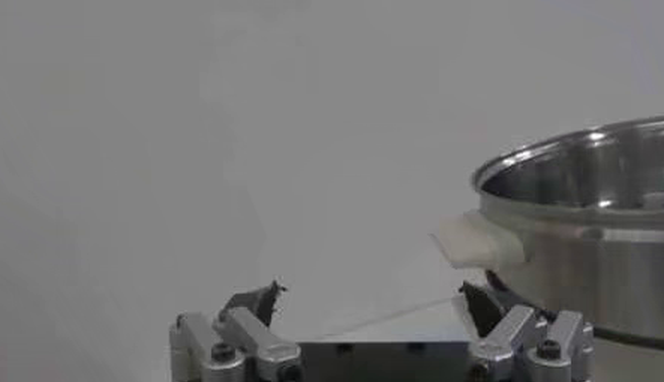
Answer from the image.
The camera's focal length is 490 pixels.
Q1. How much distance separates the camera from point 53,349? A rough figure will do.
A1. Maybe 0.64 m.

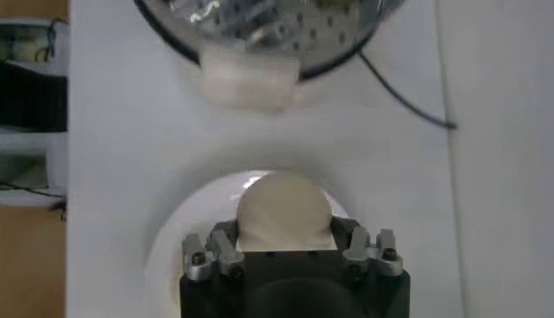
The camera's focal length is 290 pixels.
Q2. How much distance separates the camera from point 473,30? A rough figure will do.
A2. Maybe 0.45 m.

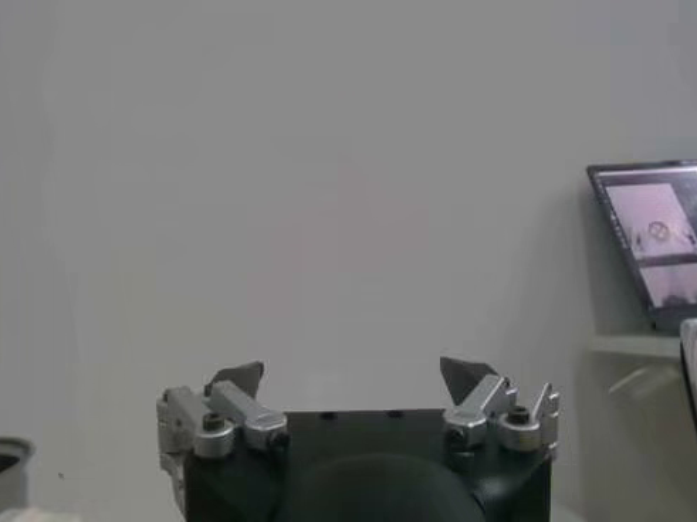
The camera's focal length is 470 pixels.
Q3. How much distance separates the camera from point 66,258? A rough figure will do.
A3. Maybe 0.58 m.

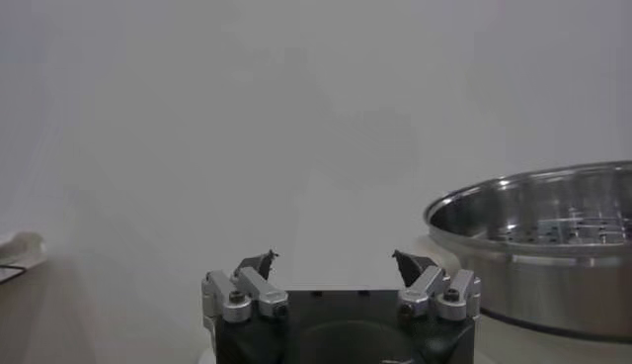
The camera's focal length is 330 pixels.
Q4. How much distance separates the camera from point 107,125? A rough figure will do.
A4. Maybe 0.59 m.

